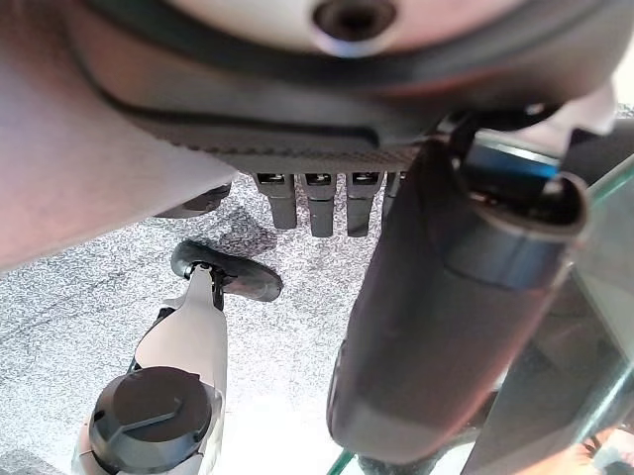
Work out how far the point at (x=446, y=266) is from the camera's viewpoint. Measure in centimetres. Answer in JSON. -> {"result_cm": 4.8}
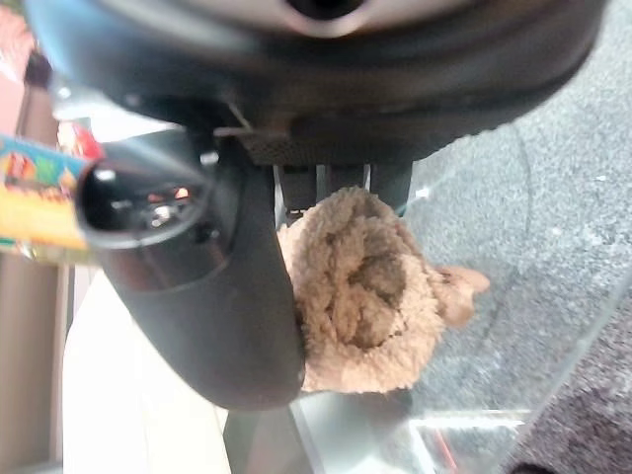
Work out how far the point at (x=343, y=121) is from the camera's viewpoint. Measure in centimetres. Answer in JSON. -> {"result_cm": 5.5}
